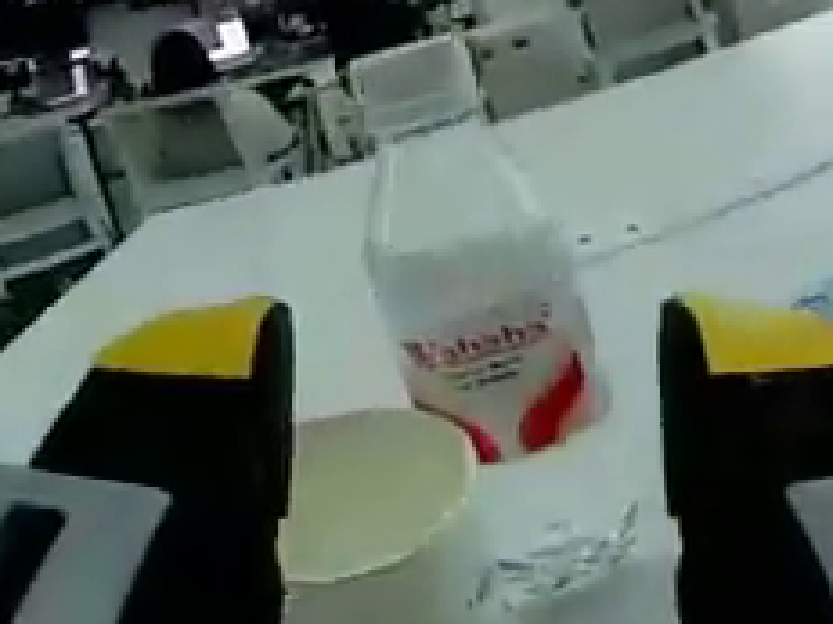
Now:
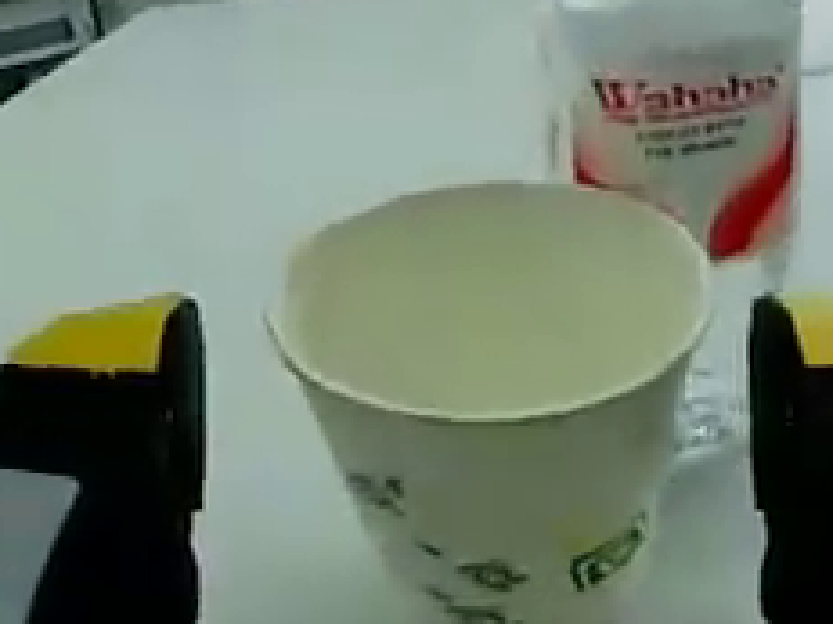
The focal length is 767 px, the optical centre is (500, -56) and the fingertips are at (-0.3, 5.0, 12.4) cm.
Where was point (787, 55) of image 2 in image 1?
[553, 295]
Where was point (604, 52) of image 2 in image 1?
[407, 319]
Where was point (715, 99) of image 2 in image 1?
[493, 345]
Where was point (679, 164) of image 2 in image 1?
[478, 393]
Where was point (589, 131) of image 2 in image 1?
[413, 375]
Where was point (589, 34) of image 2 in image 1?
[397, 304]
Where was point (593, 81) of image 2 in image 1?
[403, 343]
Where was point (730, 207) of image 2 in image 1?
[530, 414]
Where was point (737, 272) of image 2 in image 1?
[551, 456]
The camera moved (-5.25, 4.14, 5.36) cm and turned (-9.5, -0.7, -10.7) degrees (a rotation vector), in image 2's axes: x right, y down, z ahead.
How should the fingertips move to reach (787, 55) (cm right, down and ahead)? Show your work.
In image 1: (553, 295)
Lens distortion: large, but it has little effect on this depth
Corrected for the turn = (553, 295) rotated by (9.5, 0.7, 10.7) degrees = (508, 156)
Parallax in x = 508 − 787 = -279 px
Pixels from centre = 508 − 500 = 8 px
Depth = (focal length × move right − pixels from centre × move ahead) / parallax = (767 × (-5.25) − 8 × 5.36) / (-279) = (-4026.75 − 42.88) / (-279) = -4069.63 / (-279) = 14.6 cm
Right of the camera ≈ 5.8 cm
Down from the camera ≈ 2.3 cm
Offset = (right, down, depth) − fingertips = (5.8, 2.3, 14.6) − (-0.3, 5.0, 12.4) = (6.1, -2.7, 2.2) cm
Would closing now pinch that exact spot? no
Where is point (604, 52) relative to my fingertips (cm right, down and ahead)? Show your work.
In image 1: (407, 319)
Lens distortion: large, but it has little effect on this depth
Corrected for the turn = (407, 319) rotated by (9.5, 0.7, 10.7) degrees = (369, 151)
Parallax in x = 369 − 604 = -235 px
Pixels from centre = 369 − 500 = -131 px
Depth = (focal length × move right − pixels from centre × move ahead) / parallax = (767 × (-5.25) − (-131) × 5.36) / (-235) = (-4026.75 − (-702.16)) / (-235) = -3324.59 / (-235) = 14.1 cm
Right of the camera = (x − centre x) × depth / focal length = (604 − 500) × 14.1 / 767 = 1.9 cm
Down from the camera = (y − centre y) × depth / focal length = (52 − (-56)) × 14.1 / 767 = 2.0 cm
Offset = (right, down, depth) − fingertips = (1.9, 2.0, 14.1) − (-0.3, 5.0, 12.4) = (2.2, -3.0, 1.7) cm
Would closing now pinch that exact spot? no
